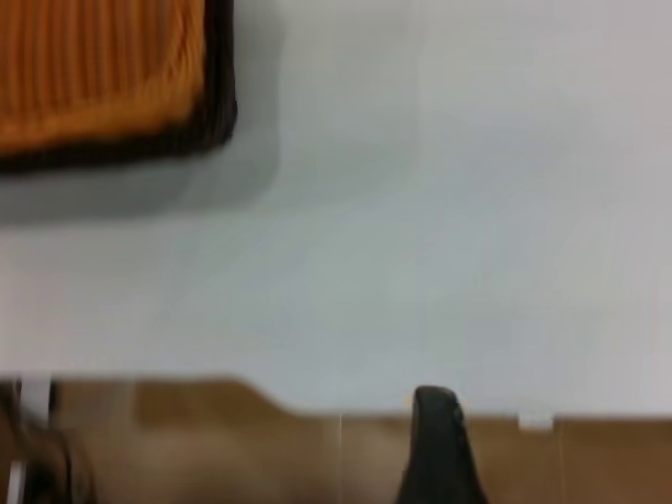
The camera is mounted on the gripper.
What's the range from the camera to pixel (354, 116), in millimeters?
Approx. 472mm

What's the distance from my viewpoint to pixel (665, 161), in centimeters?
Approx. 43.4cm

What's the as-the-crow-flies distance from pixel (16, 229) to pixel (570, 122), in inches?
Approx. 16.4in

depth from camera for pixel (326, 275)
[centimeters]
Approx. 45.3cm

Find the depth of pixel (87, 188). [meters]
Approx. 0.494m

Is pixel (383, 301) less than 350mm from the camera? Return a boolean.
False

